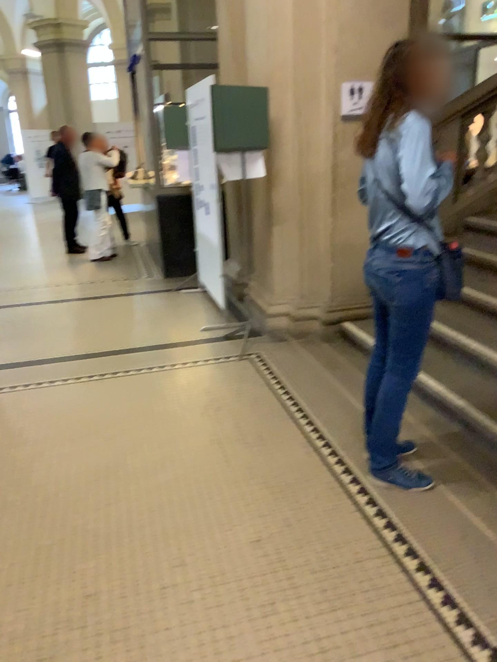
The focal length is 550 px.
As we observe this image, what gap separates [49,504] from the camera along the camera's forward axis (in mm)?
2402

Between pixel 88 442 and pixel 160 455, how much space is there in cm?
44

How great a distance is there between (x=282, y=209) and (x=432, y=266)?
221cm

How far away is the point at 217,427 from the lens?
9.91 ft

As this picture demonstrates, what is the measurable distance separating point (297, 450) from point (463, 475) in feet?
2.57

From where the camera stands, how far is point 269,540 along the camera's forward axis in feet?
6.99

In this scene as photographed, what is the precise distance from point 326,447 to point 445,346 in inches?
45.5

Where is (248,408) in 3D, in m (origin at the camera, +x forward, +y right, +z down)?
(3.22, -0.01, 0.47)

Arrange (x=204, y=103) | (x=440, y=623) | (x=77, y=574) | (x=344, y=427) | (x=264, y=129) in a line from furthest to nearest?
(x=264, y=129) > (x=204, y=103) > (x=344, y=427) > (x=77, y=574) > (x=440, y=623)

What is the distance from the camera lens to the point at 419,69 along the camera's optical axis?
2.04m

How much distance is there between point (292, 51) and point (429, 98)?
6.59 feet

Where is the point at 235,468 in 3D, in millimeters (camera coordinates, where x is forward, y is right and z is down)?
(2625, -67, 670)

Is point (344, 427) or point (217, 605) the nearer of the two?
point (217, 605)

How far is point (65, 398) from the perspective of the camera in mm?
3434

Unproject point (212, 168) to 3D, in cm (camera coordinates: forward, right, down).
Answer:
(396, -27, -117)

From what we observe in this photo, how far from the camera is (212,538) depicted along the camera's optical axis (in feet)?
7.07

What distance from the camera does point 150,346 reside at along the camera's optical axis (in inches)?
166

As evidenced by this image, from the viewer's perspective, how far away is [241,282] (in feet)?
15.4

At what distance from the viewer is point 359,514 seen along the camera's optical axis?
226 centimetres

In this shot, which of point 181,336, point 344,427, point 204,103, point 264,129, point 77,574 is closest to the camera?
point 77,574

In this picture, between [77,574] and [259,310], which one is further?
[259,310]

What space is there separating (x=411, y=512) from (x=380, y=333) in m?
0.75

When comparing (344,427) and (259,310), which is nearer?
(344,427)
